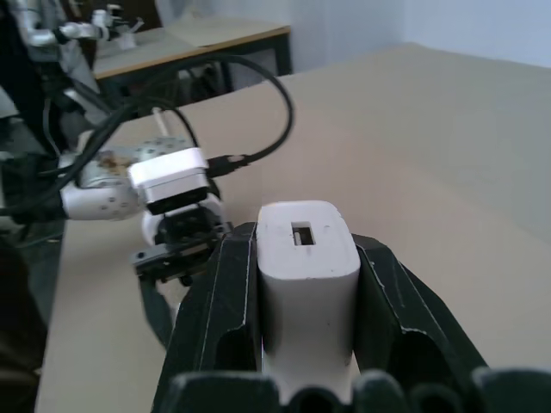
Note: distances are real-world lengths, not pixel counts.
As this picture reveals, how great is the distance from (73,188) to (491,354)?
1.090 feet

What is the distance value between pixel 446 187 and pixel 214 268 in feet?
1.136

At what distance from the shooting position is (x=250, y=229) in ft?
0.280

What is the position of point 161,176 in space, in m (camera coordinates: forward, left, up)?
(0.208, 0.067, 0.018)

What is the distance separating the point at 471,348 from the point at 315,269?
30 mm

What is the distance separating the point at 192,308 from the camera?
0.062 meters

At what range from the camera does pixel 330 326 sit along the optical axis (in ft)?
0.245

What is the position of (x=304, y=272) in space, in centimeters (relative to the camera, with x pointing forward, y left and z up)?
(7.0, -0.7, -1.4)

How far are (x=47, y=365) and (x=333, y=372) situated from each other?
266mm

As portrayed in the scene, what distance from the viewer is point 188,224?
25.4cm

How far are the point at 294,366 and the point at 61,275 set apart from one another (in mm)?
337

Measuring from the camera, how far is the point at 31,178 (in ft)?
0.890

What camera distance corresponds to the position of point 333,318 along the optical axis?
0.241 ft

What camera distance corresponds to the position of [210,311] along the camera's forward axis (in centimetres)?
6.0

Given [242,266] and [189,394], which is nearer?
[189,394]

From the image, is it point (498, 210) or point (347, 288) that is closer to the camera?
point (347, 288)

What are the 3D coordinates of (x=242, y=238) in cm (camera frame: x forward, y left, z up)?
(8.0, 0.7, -0.8)

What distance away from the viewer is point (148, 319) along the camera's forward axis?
0.728ft

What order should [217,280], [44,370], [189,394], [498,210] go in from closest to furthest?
[189,394]
[217,280]
[44,370]
[498,210]

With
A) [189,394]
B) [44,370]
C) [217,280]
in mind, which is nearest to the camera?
[189,394]

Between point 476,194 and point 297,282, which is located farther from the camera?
point 476,194

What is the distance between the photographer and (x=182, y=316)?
6.1cm
